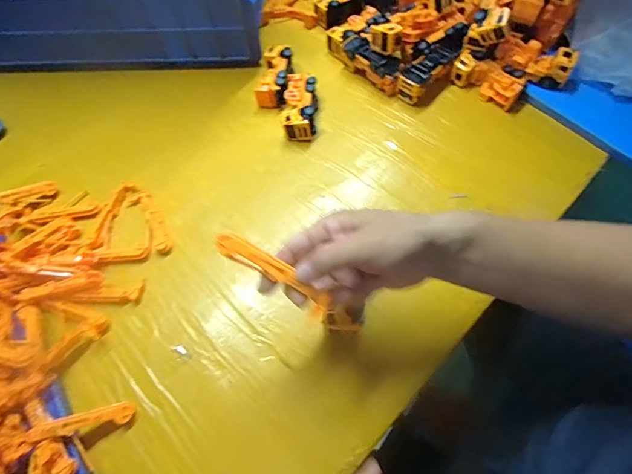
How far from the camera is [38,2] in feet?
1.706

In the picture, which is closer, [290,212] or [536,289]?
[536,289]

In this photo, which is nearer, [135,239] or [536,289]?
[536,289]

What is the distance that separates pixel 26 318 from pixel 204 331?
190mm

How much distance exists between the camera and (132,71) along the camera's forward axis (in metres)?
0.636

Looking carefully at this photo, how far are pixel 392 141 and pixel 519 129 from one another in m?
0.185

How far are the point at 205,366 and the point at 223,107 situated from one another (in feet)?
1.312

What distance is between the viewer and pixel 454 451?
1.370 feet

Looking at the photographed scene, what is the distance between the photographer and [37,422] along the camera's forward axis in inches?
13.59

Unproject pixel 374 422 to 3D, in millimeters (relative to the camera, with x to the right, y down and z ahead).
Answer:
(58, 185, 361)

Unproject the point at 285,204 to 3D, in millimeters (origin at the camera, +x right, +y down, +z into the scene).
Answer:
(-40, -43, 473)

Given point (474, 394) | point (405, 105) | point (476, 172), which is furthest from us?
point (405, 105)

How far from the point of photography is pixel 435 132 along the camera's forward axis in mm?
523

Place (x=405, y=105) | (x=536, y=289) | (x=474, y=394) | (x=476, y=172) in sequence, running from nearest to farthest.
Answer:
(x=536, y=289) < (x=474, y=394) < (x=476, y=172) < (x=405, y=105)

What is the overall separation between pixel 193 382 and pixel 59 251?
231 mm

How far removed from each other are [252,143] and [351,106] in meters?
0.163

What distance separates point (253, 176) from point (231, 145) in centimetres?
6.7

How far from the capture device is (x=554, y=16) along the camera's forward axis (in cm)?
53.1

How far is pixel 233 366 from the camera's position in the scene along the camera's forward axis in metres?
0.386

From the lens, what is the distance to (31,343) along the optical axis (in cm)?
36.4

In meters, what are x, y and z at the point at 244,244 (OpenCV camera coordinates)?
(-0.055, 0.006, 0.279)

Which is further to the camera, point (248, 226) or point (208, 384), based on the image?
point (248, 226)

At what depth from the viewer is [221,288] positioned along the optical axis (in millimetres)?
426
